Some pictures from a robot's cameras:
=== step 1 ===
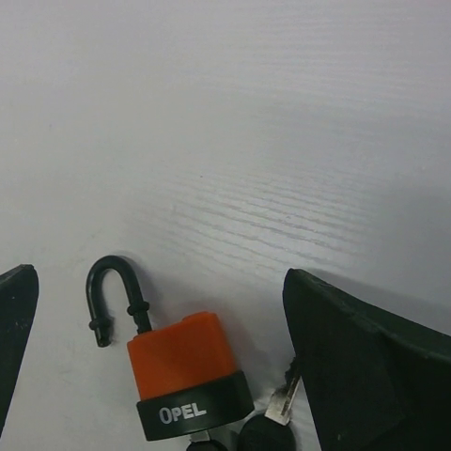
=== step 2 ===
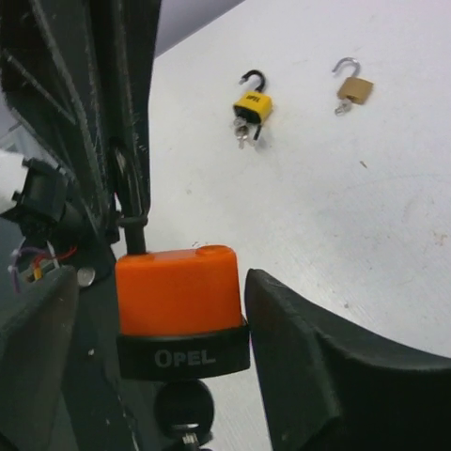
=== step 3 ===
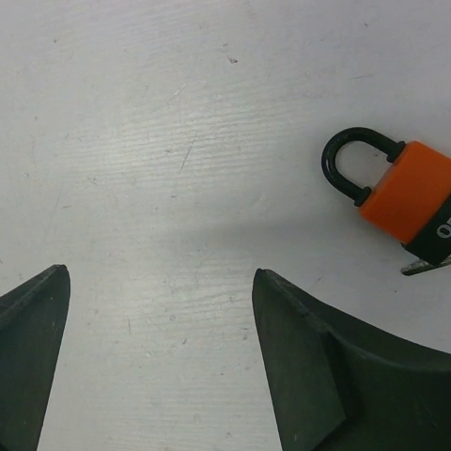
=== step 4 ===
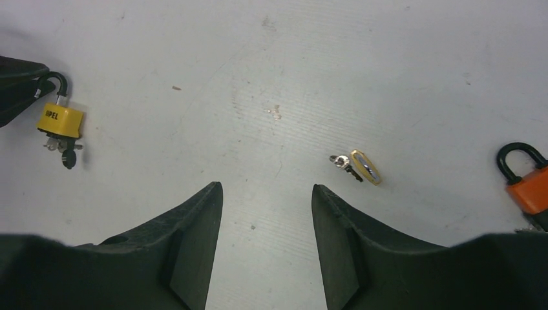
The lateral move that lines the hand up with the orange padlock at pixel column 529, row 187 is 21.8 centimeters to the right.
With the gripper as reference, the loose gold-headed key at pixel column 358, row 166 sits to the right.
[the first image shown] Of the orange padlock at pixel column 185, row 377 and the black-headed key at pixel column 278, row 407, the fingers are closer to the orange padlock.
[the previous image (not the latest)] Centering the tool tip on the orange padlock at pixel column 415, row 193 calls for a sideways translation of 11.5 centimeters to the right.
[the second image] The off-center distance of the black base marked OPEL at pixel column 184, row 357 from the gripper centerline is 0.8 centimeters to the right.
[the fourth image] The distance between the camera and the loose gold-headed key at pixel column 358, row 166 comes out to 28.0 centimeters.
